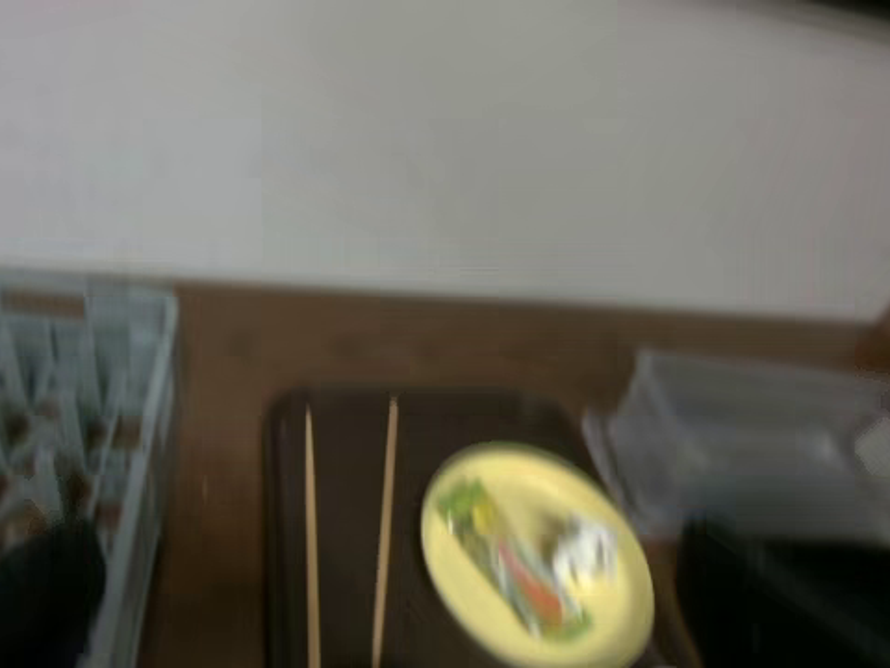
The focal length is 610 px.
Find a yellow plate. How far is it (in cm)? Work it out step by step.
Pixel: (534, 483)
Endpoints: (425, 554), (642, 554)
Span in the image = 642 - 425 = 217 px
True span ≈ 17.8 cm
Depth = focal length * true span / span in the image = 610 * 17.8 / 217 = 50.0 cm
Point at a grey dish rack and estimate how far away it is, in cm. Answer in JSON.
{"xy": [2, 360], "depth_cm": 47.1}
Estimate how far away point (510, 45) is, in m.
0.552
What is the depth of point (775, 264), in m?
0.817
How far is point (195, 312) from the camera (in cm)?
61.3
